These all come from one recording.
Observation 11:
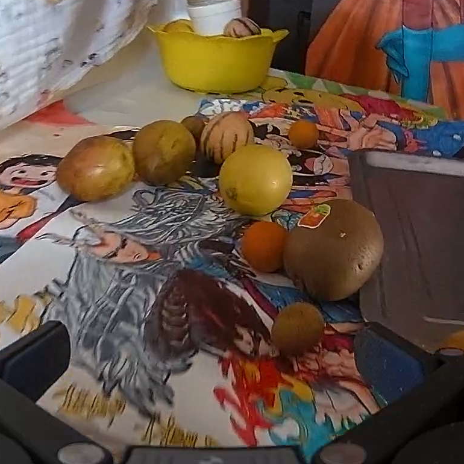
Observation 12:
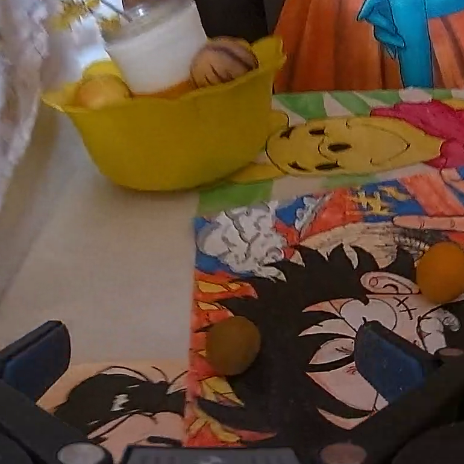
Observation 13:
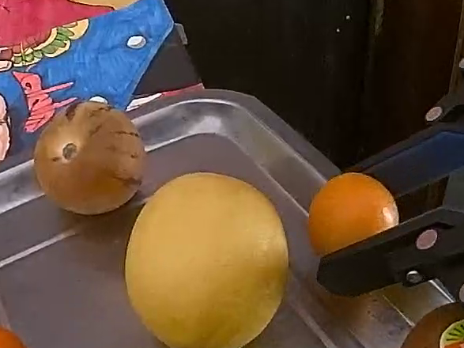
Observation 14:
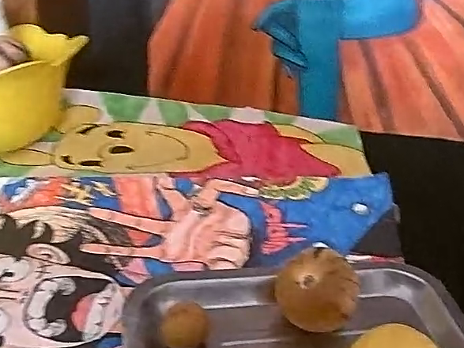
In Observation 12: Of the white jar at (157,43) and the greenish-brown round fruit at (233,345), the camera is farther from the white jar.
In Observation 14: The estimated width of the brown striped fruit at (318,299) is 4.9 centimetres.
